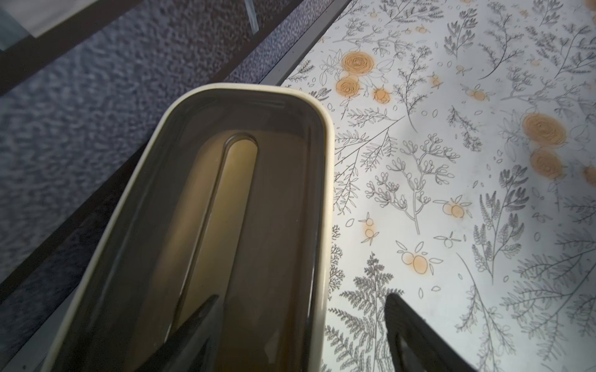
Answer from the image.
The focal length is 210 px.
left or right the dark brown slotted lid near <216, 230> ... left
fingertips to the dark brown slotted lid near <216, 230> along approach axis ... 3.1 centimeters
